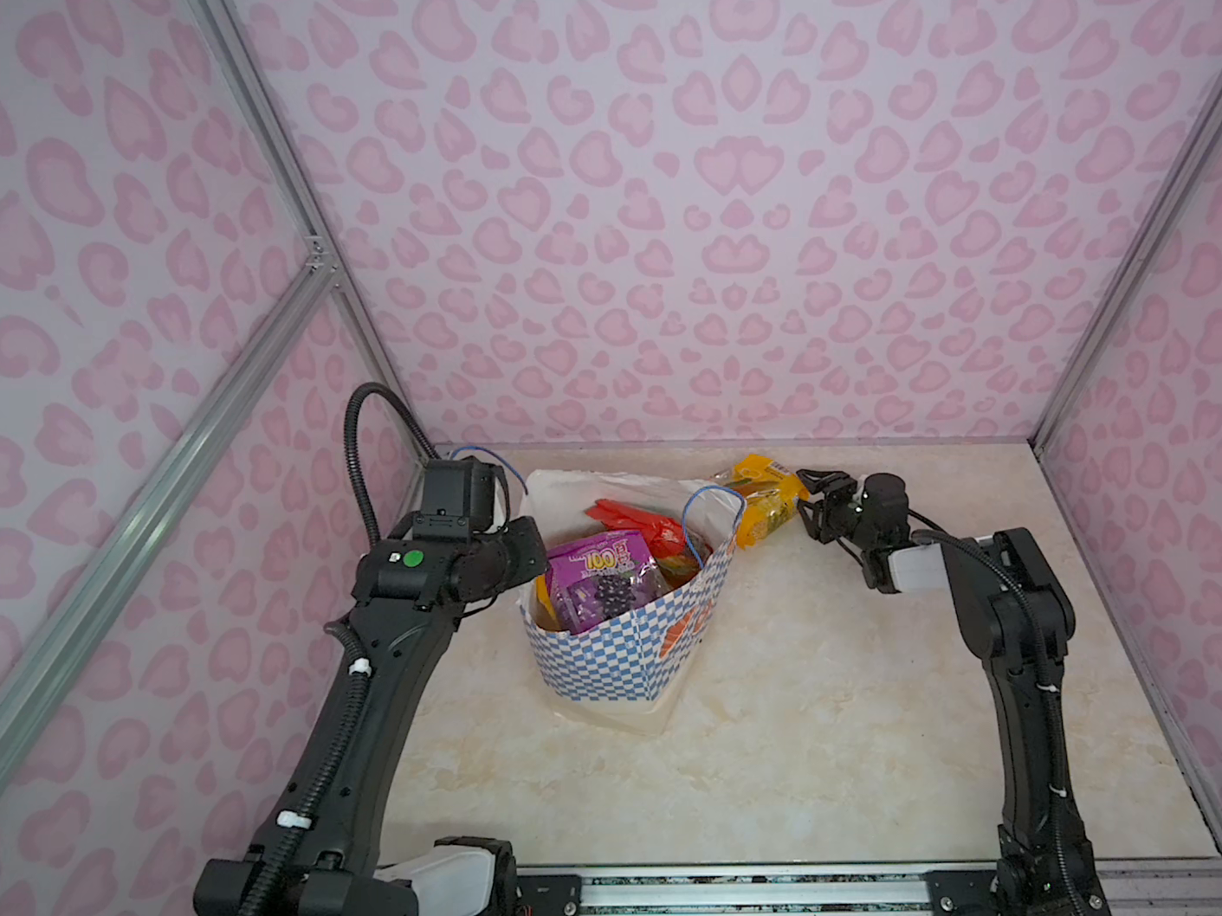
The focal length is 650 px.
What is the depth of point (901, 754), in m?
0.87
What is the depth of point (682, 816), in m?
0.82
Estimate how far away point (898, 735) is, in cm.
88.8
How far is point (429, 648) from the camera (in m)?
0.49
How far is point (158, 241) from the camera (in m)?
0.68
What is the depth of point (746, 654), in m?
0.95
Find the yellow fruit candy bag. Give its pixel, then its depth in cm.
(546, 612), 82.3 cm
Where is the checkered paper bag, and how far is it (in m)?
(637, 669), 0.751 m
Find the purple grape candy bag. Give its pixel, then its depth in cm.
(595, 581), 77.9 cm
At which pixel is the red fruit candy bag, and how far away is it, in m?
(667, 538), 0.862 m
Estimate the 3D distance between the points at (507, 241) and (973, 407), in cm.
86.8
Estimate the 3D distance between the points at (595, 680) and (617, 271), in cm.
60.9
